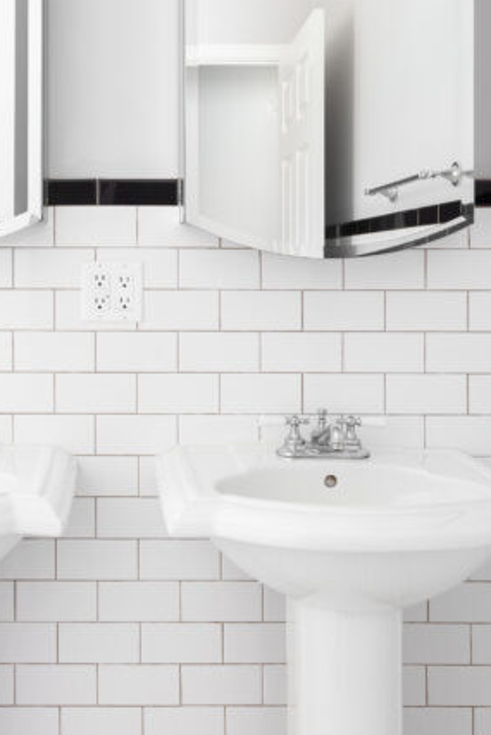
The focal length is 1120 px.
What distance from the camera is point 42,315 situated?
2195mm

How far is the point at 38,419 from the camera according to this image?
2214mm

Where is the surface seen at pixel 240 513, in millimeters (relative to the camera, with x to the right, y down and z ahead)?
(-11, 214, 1705)

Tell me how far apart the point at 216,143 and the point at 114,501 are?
73 centimetres

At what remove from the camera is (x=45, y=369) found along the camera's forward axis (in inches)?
86.8

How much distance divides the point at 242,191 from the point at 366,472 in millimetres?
570

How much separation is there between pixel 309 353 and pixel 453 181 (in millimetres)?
434

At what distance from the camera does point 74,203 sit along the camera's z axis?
218 cm

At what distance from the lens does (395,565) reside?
1.75 meters

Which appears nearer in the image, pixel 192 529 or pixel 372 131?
pixel 192 529

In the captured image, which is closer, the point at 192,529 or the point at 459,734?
the point at 192,529

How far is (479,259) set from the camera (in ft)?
7.49

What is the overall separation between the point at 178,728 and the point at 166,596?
0.86 feet

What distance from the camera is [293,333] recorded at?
2249mm

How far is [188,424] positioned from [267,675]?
523mm

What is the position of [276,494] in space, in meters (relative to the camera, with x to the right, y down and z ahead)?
(0.05, 0.23, 2.09)

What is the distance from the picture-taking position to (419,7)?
2.12m

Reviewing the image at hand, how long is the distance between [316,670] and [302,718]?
9 cm

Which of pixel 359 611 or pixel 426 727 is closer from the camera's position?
pixel 359 611

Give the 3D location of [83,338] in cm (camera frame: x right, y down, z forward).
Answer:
(-32, -6, 221)

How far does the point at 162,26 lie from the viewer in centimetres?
217
